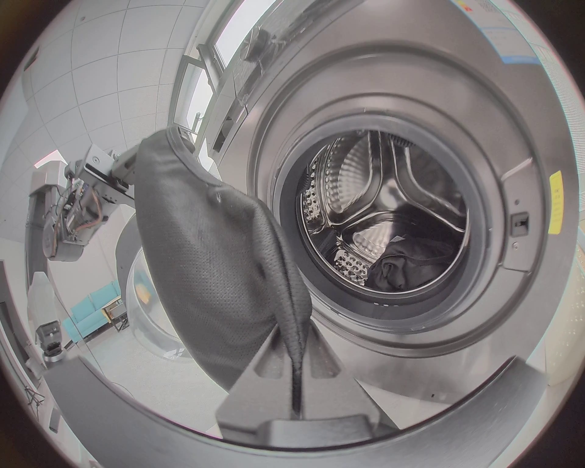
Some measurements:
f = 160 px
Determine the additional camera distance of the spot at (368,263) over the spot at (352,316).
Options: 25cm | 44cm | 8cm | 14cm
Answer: 25cm
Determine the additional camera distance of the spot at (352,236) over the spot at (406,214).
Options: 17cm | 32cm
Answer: 17cm
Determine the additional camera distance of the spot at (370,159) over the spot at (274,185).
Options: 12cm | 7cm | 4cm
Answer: 12cm
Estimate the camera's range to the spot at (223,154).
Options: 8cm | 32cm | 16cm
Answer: 32cm
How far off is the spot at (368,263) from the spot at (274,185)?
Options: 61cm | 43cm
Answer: 43cm
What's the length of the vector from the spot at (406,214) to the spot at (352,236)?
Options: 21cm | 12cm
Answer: 21cm
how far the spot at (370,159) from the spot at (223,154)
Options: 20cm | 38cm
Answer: 38cm
